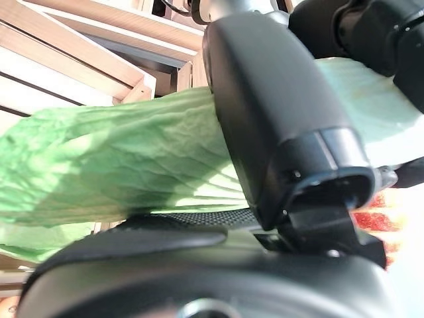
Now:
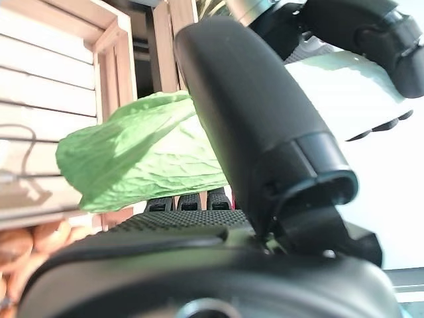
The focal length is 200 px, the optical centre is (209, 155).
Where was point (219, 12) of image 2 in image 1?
hidden
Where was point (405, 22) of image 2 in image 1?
out of view
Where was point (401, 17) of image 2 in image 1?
out of view
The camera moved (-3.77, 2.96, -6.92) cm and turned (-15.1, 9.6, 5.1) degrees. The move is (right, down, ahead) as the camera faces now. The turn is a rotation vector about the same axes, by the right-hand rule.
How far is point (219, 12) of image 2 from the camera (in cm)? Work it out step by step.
Match in image 1: hidden, so can't triangulate
Depth by eye ≈ 34.8 cm
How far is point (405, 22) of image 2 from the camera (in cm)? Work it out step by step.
Match in image 1: out of view, so can't triangulate
Depth by eye ≈ 11.8 cm
